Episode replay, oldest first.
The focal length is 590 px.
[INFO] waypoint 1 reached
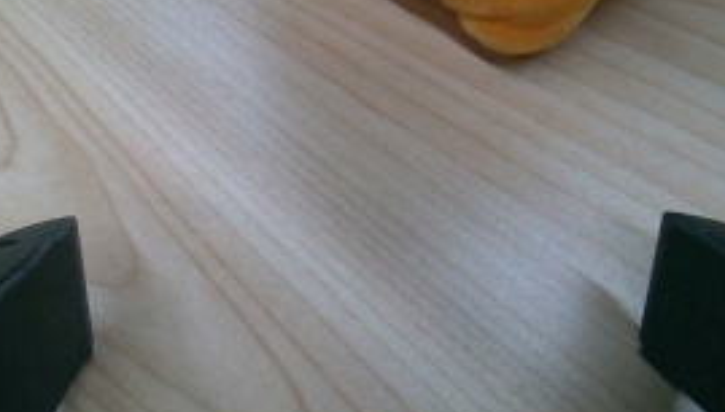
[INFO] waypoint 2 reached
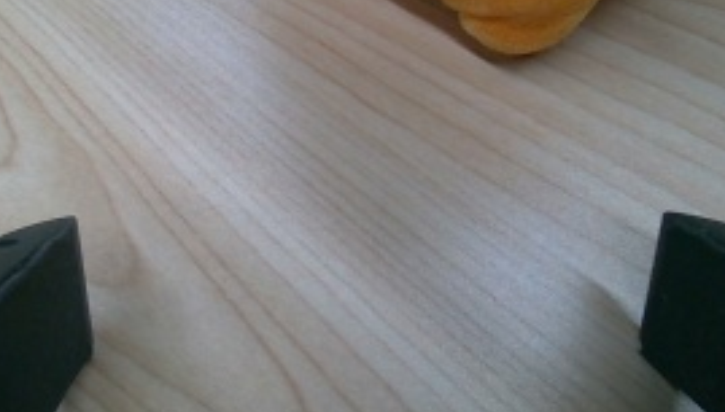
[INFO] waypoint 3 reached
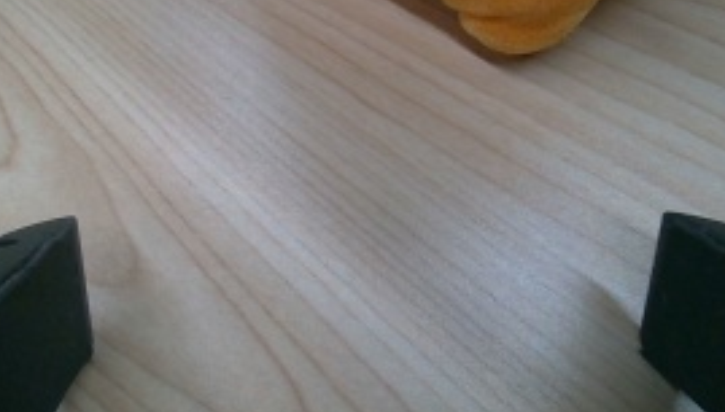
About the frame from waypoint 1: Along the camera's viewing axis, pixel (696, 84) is 13 centimetres out.
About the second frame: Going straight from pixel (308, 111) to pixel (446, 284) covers 4 centimetres.
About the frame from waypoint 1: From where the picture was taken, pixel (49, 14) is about 12 centimetres away.
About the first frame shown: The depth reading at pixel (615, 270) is 11 centimetres.
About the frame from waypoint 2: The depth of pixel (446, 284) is 10 centimetres.
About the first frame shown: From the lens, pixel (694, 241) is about 8 centimetres away.
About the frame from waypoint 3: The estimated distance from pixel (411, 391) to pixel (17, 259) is 6 centimetres.
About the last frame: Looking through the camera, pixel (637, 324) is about 10 centimetres away.
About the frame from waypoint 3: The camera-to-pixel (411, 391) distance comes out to 10 centimetres.
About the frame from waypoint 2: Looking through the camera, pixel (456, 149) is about 12 centimetres away.
